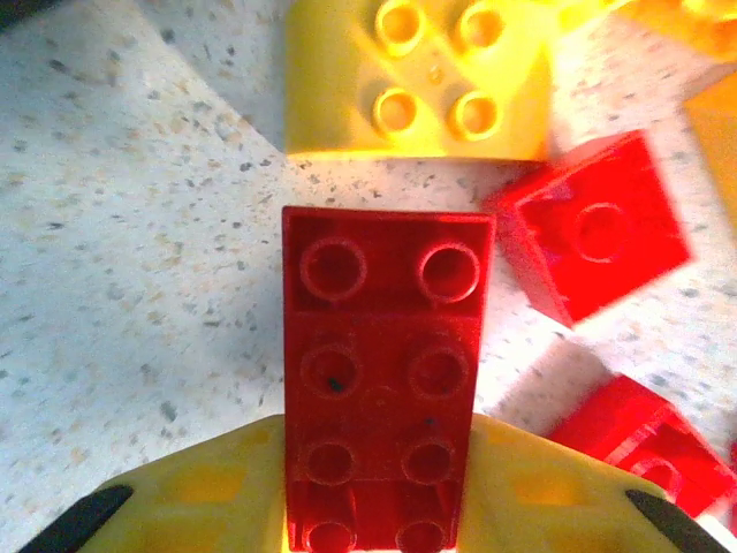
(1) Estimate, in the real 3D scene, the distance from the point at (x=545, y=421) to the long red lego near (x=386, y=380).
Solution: ~78 mm
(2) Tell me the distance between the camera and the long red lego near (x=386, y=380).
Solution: ~71 mm
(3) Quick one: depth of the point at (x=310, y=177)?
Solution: ~110 mm
